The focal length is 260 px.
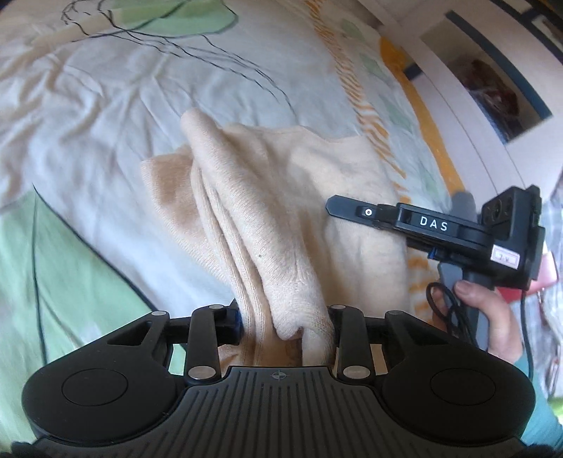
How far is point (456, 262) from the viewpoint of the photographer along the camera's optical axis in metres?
0.164

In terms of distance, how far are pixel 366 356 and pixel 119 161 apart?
0.174 m

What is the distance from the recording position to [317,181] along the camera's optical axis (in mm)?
180

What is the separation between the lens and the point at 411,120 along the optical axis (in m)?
0.702

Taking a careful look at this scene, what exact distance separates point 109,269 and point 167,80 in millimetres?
185

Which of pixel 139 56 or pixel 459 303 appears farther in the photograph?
pixel 139 56

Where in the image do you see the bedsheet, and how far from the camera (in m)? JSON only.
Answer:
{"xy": [88, 116], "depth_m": 0.145}

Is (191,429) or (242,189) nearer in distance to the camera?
(191,429)

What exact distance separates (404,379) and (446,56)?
1.842 metres

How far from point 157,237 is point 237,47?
11.72 inches

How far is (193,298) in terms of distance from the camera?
13.8cm

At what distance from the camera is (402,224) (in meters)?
0.149

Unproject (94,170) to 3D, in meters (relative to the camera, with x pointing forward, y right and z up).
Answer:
(0.136, -0.119, 0.042)

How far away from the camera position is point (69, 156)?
128 millimetres

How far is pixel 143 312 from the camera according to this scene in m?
0.123

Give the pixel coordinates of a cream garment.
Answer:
(267, 197)

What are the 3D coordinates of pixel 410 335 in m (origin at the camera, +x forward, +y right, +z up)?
(0.080, 0.047, -0.035)

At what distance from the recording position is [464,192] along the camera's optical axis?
57.9cm

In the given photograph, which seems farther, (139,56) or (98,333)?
(139,56)
